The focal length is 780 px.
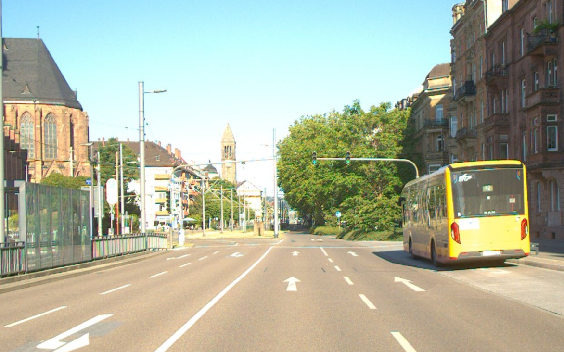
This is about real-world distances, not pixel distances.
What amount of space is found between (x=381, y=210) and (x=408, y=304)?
4796 cm

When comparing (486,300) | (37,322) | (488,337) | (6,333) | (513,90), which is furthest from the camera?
(513,90)

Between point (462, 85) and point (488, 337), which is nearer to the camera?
point (488, 337)

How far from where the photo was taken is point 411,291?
17253 millimetres

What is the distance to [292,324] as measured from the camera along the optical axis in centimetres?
1157

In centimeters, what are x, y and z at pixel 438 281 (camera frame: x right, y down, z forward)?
(411, 265, 2020)

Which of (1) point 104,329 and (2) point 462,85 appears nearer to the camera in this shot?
(1) point 104,329

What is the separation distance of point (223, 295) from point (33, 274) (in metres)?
9.86

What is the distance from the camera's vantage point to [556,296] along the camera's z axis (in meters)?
15.2

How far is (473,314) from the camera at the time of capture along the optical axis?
12.8 m

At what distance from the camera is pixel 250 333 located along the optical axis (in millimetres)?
10658

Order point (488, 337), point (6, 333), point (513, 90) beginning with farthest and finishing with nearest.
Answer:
point (513, 90)
point (6, 333)
point (488, 337)

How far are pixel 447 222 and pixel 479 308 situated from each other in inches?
421

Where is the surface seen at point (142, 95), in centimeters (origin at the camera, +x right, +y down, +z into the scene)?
(-754, -412, 4283)

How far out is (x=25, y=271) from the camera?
23.7 m

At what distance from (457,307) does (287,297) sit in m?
3.74

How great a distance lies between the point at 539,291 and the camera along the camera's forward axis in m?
16.3

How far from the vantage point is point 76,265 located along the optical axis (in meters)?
28.7

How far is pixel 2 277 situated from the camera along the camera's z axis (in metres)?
21.9

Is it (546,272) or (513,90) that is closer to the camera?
(546,272)

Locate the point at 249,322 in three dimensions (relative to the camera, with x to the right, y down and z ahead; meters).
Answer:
(-0.50, 2.15, 11.93)

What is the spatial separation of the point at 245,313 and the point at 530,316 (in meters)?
4.68

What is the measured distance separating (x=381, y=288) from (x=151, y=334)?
842cm
